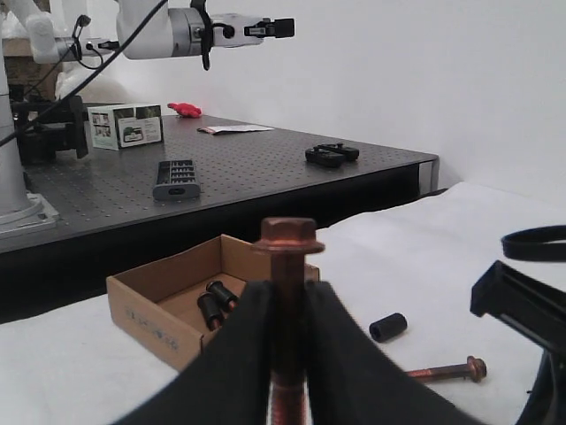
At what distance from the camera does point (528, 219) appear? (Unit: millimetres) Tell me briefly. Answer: Somewhere near 705 millimetres.
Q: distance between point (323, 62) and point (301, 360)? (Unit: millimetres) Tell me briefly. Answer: It's about 1111 millimetres.
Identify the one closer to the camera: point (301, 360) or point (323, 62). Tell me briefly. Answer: Point (301, 360).
